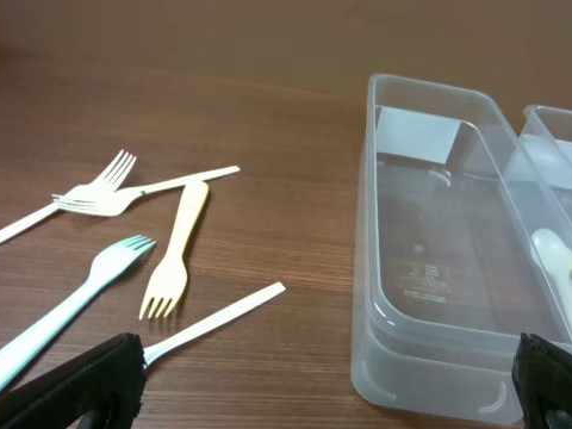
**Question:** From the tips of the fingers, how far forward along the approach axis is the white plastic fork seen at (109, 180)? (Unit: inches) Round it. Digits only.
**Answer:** 10

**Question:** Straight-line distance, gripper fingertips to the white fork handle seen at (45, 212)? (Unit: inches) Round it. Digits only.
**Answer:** 13

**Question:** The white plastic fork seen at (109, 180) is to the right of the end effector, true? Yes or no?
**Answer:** no

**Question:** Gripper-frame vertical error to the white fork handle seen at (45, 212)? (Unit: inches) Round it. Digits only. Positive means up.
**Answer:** -3

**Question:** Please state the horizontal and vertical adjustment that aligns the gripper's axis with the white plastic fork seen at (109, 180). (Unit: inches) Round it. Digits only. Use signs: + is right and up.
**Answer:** -8, -2

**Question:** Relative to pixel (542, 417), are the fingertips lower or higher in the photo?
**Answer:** higher

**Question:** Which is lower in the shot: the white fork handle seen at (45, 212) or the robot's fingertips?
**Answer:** the robot's fingertips

